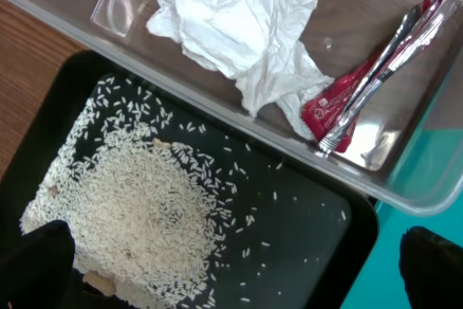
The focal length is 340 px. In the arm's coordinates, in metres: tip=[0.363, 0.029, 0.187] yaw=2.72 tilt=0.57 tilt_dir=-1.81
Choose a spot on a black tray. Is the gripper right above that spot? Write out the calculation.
Black tray: at (333, 241)
Spot straight below the gripper: (264, 183)
Gap right in the image ~ 0.056 m
Gap up in the image ~ -0.046 m
Image right, in the arm's axes = (cos(yaw), sin(yaw)) = (cos(2.72), sin(2.72)) = (-0.912, 0.409)
Image up, in the arm's axes = (-sin(yaw), cos(yaw)) = (-0.409, -0.912)
Move = gap right * image right + gap up * image up = 0.056 * (-0.912, 0.409) + (-0.046) * (-0.409, -0.912) = (-0.032, 0.065) m
New position = tip + move = (0.363, 0.029) + (-0.032, 0.065) = (0.331, 0.094) m
Length of the move = sqrt((-0.032)**2 + 0.065**2) = 0.072 m
Lined up (within 0.02 m)? 0.072 >= 0.02, so no
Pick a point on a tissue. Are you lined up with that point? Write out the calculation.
Tissue: at (236, 2)
Spot straight below the gripper: (264, 183)
Gap right in the image ~ -0.021 m
Gap up in the image ~ 0.142 m
Image right, in the arm's axes = (cos(yaw), sin(yaw)) = (cos(2.72), sin(2.72)) = (-0.912, 0.409)
Image up, in the arm's axes = (-sin(yaw), cos(yaw)) = (-0.409, -0.912)
Move = gap right * image right + gap up * image up = -0.021 * (-0.912, 0.409) + 0.142 * (-0.409, -0.912) = (-0.039, -0.138) m
New position = tip + move = (0.363, 0.029) + (-0.039, -0.138) = (0.324, -0.109) m
Length of the move = sqrt((-0.039)**2 + (-0.138)**2) = 0.143 m
Lined up (within 0.02 m)? 0.143 >= 0.02, so no
